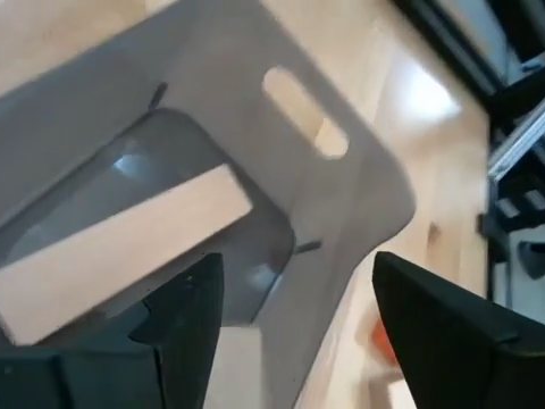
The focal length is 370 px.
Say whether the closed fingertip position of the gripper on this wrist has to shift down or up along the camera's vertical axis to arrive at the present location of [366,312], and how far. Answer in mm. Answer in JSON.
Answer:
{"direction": "down", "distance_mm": 55}

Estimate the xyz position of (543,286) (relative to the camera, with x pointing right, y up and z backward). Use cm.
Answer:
(172.2, -52.5, -236.4)

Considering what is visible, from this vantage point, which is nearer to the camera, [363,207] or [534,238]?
[363,207]

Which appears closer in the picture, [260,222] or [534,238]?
[260,222]

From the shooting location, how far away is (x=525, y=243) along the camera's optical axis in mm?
2384

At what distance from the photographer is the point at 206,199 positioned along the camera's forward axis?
0.187 metres

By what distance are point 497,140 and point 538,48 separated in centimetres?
24.3

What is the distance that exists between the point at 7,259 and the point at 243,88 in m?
0.132

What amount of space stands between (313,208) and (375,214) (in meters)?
0.040

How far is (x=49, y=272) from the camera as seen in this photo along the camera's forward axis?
5.53 inches

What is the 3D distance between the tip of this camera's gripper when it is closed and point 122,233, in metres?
0.089

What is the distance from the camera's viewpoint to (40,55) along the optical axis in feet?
0.580

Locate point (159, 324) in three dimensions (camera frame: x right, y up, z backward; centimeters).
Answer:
(-2.0, -2.1, -6.3)

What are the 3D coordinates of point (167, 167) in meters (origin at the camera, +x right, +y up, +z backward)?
(-0.057, 0.020, -0.199)

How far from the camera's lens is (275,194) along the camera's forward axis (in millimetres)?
232

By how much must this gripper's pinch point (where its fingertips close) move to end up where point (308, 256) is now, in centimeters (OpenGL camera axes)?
(1.4, -1.0, -10.9)

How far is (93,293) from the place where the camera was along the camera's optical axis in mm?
148

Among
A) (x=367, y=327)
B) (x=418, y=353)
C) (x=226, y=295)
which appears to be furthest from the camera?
(x=367, y=327)

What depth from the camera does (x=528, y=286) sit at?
2.250 m

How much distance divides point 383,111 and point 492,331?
0.315m

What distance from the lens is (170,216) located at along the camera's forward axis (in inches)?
6.87

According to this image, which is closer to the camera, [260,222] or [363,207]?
[363,207]

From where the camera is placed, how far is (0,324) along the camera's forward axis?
137 mm

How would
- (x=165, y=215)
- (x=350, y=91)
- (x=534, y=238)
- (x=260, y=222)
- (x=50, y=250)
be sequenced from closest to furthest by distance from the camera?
(x=50, y=250), (x=165, y=215), (x=260, y=222), (x=350, y=91), (x=534, y=238)

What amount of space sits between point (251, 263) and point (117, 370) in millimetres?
168

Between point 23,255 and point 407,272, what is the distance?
14.8 centimetres

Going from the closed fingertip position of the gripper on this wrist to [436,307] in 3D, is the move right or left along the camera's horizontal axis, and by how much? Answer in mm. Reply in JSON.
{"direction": "right", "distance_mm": 26}
